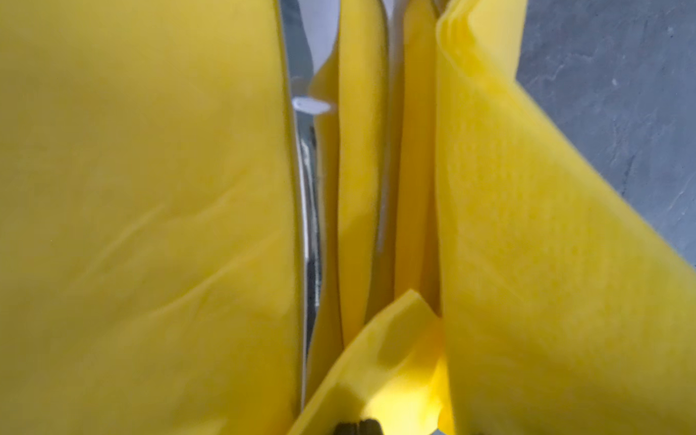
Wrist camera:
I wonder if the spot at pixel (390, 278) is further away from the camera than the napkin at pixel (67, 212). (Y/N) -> Y
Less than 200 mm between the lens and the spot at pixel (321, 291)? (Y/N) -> Y
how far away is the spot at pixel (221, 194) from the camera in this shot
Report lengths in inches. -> 2.8 in
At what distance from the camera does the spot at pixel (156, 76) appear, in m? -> 0.062 m
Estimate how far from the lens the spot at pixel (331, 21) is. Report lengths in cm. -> 7.7 cm
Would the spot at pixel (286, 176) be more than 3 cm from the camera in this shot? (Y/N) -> Y
